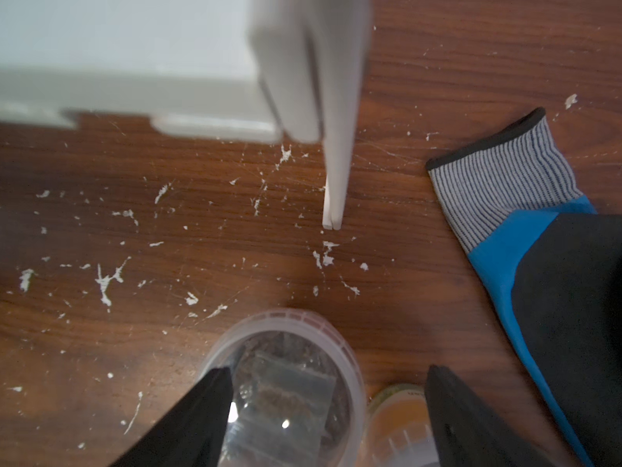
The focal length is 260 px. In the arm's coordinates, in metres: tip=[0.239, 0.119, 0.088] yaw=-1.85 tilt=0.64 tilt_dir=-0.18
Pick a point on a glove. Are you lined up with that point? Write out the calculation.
Glove: pixel (563, 282)
Going straight down, the gripper lands at: (334, 374)
Gap right in the picture ≈ 0.131 m
Gap up in the picture ≈ 0.036 m
Picture right, in the arm's axes = (cos(yaw), sin(yaw)) = (cos(-1.85), sin(-1.85)) = (-0.276, -0.961)
Picture up, in the arm's axes = (-sin(yaw), cos(yaw)) = (0.961, -0.276)
Move = gap right × picture right + gap up × picture up = 0.131 × (-0.276, -0.961) + 0.036 × (0.961, -0.276) = (-0.002, -0.136) m
New position = tip + move = (0.239, 0.119) + (-0.002, -0.136) = (0.237, -0.017) m
Distance to move = √((-0.002)² + (-0.136)²) = 0.136 m
Lined up (within 0.02 m)? 0.136 ≥ 0.02, so no
